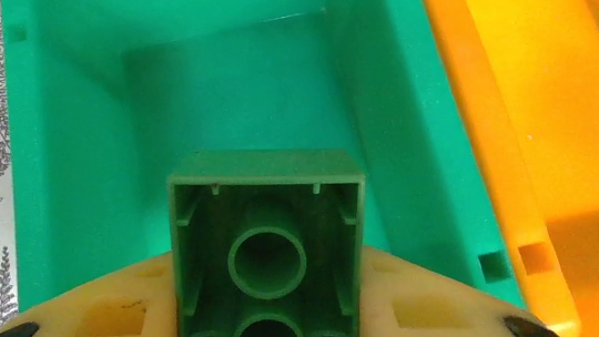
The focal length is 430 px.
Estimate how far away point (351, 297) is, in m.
0.072
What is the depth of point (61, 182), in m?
0.120
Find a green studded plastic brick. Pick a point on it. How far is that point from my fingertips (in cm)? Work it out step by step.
Where the fingertips would meet: pixel (270, 271), depth ≈ 9.4 cm
Green studded plastic brick: pixel (266, 223), depth ≈ 7.0 cm
Forward = object depth - fingertip depth = 7.0 - 9.4 = -2.4 cm
Right of the fingertips ≈ -0.1 cm
Down from the fingertips ≈ -1.7 cm
Total distance = sqrt(forward^2 + right^2 + down^2) = sqrt((-2.4)^2 + (-0.1)^2 + (-1.7)^2) = 2.9 cm
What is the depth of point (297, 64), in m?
0.196
